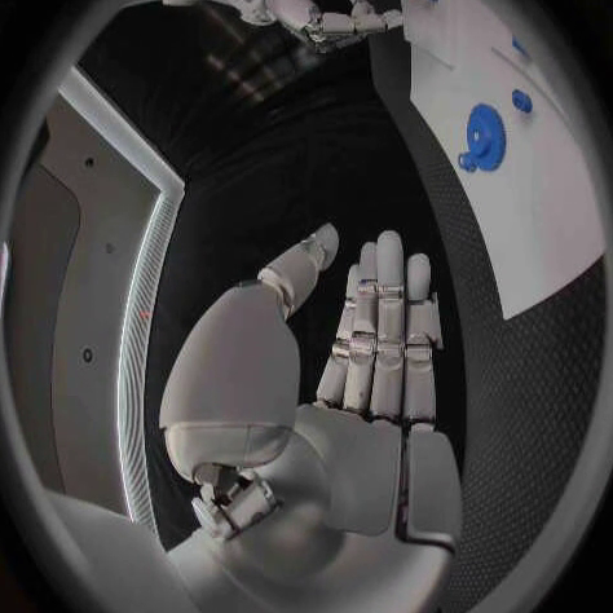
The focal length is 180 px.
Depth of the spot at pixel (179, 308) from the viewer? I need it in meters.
1.043 meters

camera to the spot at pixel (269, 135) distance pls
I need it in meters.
0.997 meters

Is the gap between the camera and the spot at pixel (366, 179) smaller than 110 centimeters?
Yes

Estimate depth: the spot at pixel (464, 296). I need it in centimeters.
21.4 centimeters

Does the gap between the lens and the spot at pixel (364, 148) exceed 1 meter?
No

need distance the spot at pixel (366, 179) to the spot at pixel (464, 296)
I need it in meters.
0.612 meters

